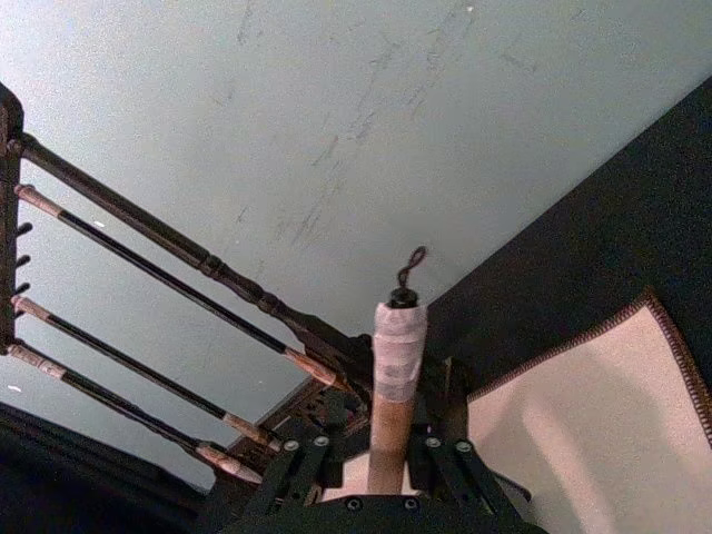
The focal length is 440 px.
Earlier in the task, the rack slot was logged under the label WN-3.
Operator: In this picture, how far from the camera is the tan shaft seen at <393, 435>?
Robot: 5.4 inches
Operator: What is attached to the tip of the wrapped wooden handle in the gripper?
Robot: A small dark twisted loop is attached to the tip of the handle.
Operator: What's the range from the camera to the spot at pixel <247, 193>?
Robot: 17.4 inches
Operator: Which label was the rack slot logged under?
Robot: WN-3
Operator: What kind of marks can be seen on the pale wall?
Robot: Dark scuffs and scratches
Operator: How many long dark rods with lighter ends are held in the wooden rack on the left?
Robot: Three
